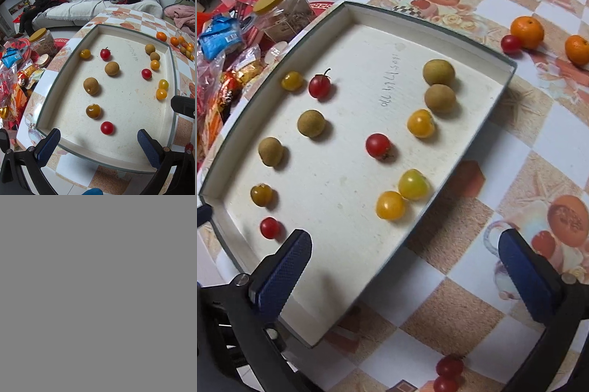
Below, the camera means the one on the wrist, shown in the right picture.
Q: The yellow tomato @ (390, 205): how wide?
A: 22 mm
